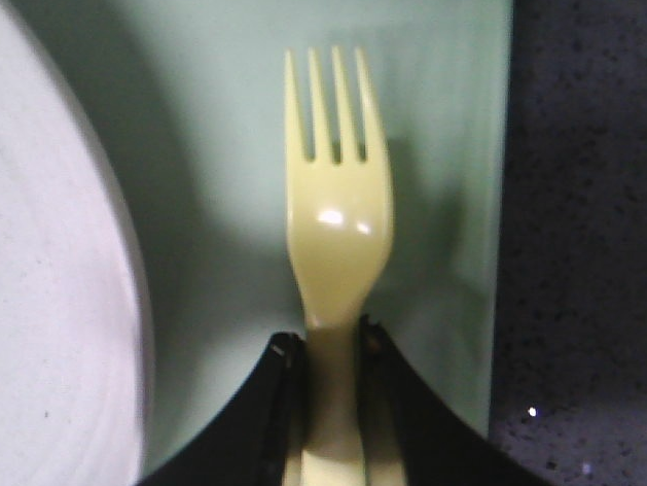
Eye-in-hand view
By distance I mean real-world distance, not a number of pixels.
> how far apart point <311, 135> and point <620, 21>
about 7.2 cm
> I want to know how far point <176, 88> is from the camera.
about 12.3 cm
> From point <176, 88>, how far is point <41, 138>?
about 3.2 cm
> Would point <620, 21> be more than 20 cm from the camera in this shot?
no
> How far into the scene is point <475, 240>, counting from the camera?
about 12.1 cm
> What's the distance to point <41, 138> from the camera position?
about 10.9 cm
